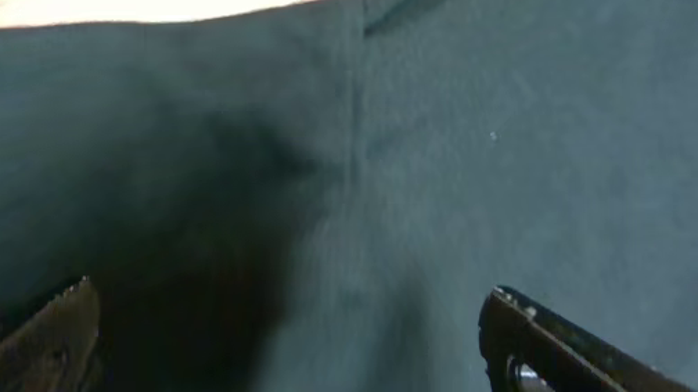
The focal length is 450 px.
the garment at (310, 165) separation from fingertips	42 mm
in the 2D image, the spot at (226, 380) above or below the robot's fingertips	below
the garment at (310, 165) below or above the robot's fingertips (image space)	above
